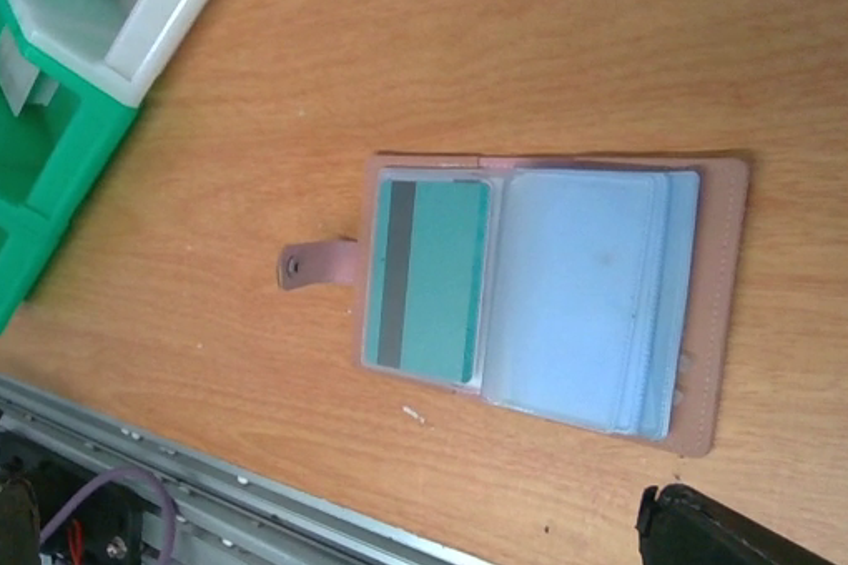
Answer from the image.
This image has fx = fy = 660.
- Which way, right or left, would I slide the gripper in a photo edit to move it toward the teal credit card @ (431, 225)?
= right
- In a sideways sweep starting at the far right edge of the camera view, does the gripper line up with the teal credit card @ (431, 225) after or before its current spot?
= before
